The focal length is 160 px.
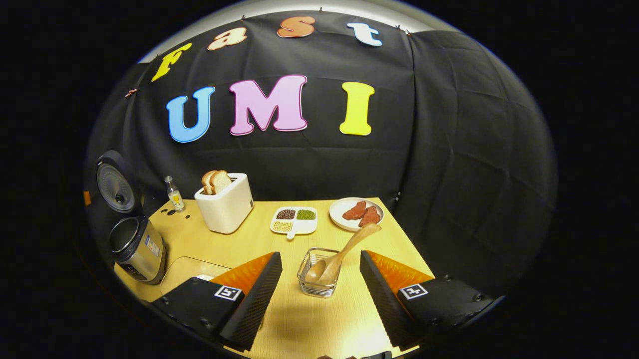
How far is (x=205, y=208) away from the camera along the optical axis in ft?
1.30

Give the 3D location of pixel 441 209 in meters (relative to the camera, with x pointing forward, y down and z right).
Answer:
(0.651, 0.151, 0.638)

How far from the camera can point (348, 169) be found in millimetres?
782

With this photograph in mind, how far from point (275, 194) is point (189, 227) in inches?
17.83

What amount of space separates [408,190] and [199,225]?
1.07 m

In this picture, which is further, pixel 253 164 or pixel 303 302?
pixel 253 164

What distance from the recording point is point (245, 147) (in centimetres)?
65.8

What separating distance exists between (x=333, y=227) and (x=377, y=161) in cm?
48.6

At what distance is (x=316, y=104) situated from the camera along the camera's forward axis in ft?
2.09

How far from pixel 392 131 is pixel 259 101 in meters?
0.68

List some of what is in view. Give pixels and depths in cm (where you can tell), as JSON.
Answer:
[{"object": "wooden table", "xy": [309, 318]}, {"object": "cooker", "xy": [137, 246]}, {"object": "clear glass holder", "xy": [320, 274]}, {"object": "white toaster", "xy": [224, 206], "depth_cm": 41.9}, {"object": "wooden spoon", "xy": [344, 252], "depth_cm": 25.9}, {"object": "small bottle", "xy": [173, 194]}]

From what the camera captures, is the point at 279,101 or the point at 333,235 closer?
the point at 333,235

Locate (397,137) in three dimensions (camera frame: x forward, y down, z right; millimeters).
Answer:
(759, -281, 418)

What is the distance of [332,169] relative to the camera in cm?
76.7

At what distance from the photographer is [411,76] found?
0.62 m

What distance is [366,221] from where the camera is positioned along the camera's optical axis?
0.50 meters

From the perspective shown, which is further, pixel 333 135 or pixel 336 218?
pixel 333 135

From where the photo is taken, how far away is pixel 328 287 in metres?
0.23
